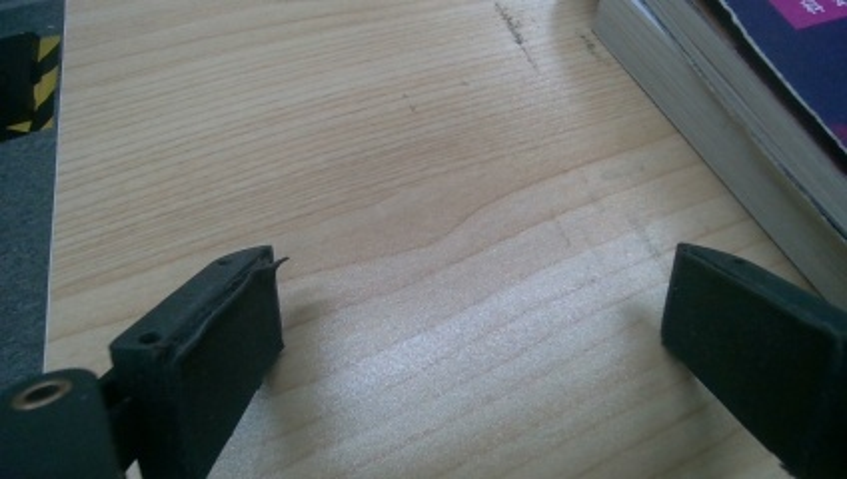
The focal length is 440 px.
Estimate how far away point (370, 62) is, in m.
0.143
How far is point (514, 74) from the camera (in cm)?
13.8
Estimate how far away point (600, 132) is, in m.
0.126
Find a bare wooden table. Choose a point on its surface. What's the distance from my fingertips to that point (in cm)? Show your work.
Where the fingertips would meet: at (460, 268), depth ≈ 11.4 cm
Bare wooden table: at (400, 200), depth ≈ 11.8 cm
Forward = object depth - fingertip depth = 11.8 - 11.4 = 0.4 cm
Right of the fingertips ≈ -1.6 cm
Down from the fingertips ≈ -1.8 cm
Straight-line distance = sqrt(forward^2 + right^2 + down^2) = sqrt(0.4^2 + (-1.6)^2 + (-1.8)^2) = 2.4 cm
